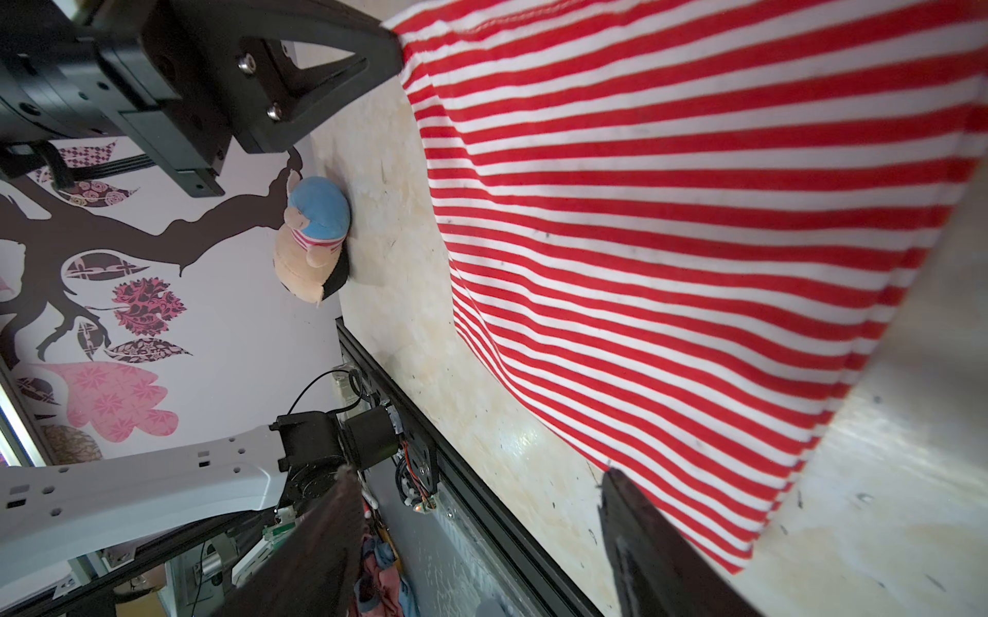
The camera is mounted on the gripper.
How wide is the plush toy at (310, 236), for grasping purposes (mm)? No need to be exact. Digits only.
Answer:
87
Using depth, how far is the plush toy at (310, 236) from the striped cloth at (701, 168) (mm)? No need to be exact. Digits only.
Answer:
436
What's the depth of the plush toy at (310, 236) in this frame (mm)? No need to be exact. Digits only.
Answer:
437
